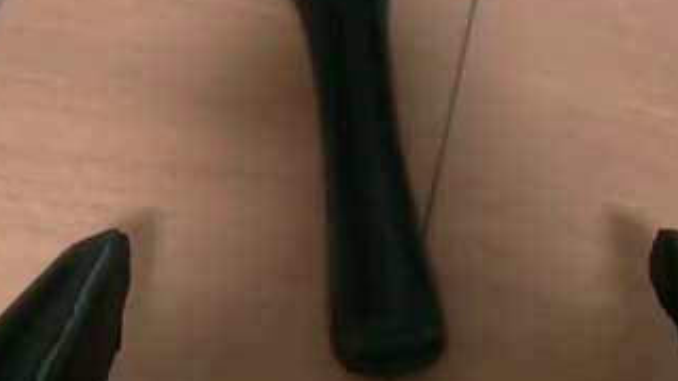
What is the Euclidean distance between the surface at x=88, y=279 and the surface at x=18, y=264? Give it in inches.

approx. 1.9 in

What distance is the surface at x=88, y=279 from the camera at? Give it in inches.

approx. 4.2 in

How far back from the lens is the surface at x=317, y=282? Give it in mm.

approx. 146 mm

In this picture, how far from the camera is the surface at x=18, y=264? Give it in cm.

approx. 14.6 cm

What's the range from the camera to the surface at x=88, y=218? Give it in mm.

approx. 151 mm

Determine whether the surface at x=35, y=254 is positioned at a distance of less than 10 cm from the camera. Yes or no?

no

